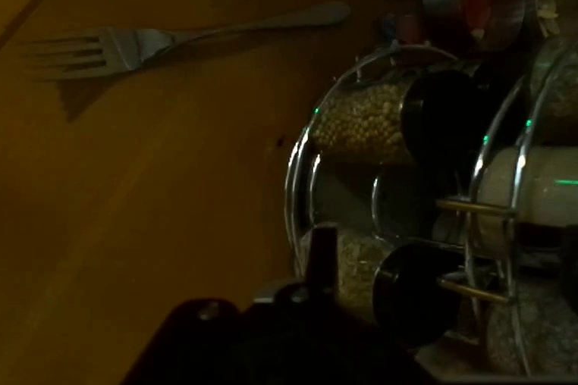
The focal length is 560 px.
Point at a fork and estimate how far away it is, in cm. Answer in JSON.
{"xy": [102, 50], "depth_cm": 25.8}
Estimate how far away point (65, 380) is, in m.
0.26
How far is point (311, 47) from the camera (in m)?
0.33
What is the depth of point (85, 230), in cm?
26.0
